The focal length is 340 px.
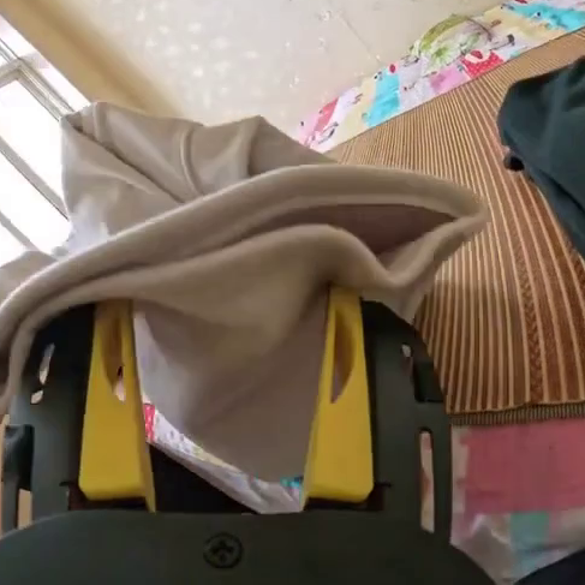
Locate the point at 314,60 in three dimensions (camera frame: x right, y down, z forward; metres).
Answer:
(0.183, -1.352, 1.731)

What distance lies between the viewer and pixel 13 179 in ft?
5.699

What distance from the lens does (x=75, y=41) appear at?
191.9 centimetres

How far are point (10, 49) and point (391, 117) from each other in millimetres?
3083

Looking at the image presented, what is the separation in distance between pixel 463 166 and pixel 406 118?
45.1 cm

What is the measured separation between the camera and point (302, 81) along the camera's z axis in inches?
72.96

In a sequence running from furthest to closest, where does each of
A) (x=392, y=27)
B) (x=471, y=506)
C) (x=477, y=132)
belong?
(x=392, y=27)
(x=477, y=132)
(x=471, y=506)

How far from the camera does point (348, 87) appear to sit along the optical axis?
179.0cm

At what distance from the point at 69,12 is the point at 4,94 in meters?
0.858

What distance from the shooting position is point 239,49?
1.787 meters

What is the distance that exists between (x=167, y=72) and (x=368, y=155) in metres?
2.002

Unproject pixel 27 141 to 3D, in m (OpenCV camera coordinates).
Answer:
(-1.935, -1.163, 1.843)

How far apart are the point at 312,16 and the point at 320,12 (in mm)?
47

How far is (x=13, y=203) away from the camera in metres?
1.728

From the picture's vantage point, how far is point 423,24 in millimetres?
1371

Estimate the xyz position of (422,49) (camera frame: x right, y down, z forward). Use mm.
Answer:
(637, -1068, 1257)

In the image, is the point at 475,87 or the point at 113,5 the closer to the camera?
the point at 475,87

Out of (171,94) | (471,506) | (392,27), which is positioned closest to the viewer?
(471,506)

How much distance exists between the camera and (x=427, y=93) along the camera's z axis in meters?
0.974

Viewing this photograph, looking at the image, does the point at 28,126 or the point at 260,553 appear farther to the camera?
the point at 28,126

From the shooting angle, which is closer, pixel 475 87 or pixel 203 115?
pixel 475 87

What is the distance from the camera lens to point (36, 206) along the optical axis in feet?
6.084

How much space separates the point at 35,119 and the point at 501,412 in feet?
10.108
